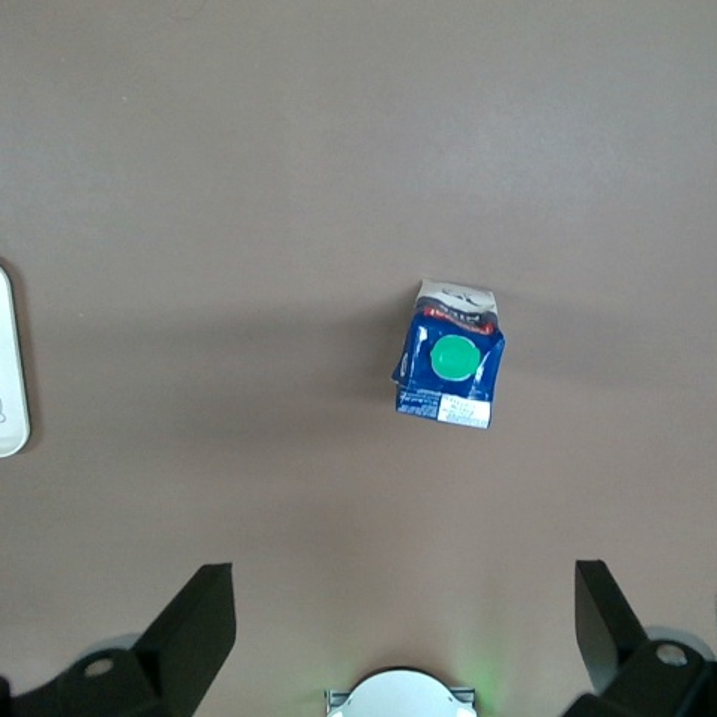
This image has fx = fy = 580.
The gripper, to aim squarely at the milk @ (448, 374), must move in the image up.
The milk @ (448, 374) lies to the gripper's right.
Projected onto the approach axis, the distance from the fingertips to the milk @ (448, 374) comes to 0.25 m.
